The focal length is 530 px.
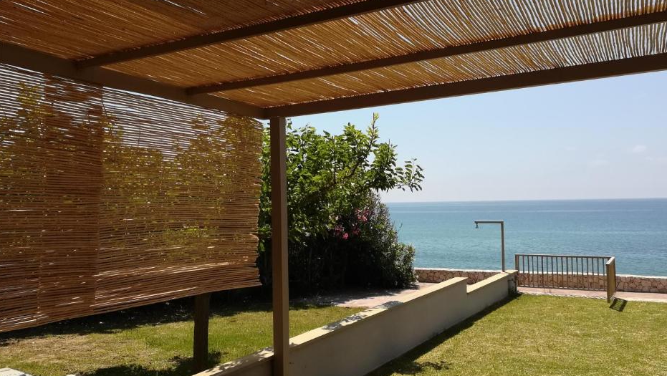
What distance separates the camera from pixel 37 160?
2.75m

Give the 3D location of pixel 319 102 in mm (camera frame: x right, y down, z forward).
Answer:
(-103, -617, 3808)

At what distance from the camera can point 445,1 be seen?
7.43 feet

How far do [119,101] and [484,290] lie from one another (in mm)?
7786

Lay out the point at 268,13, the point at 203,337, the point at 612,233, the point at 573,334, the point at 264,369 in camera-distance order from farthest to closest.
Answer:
the point at 612,233 > the point at 573,334 > the point at 203,337 > the point at 264,369 > the point at 268,13

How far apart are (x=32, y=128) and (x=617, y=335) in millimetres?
7603

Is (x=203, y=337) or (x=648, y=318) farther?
(x=648, y=318)

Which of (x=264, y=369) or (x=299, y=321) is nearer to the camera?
(x=264, y=369)

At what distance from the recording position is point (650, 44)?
2.62 m

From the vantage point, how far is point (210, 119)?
3783 millimetres

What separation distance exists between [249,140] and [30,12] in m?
2.02

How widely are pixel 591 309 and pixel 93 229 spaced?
8708mm

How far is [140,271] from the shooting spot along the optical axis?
332cm

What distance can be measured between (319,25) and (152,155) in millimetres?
1531

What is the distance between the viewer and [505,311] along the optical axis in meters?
9.17

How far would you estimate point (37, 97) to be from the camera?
8.90 feet

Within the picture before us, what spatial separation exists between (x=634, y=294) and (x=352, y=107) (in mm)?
9980

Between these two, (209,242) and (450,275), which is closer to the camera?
(209,242)

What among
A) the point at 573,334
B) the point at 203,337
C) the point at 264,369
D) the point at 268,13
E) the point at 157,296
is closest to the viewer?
the point at 268,13

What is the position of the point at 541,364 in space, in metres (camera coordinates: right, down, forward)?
(2.36, 2.00, 6.04)

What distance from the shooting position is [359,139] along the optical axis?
832 cm

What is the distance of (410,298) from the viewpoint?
273 inches

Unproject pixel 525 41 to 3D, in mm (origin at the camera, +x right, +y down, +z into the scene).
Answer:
(938, -718, 2590)
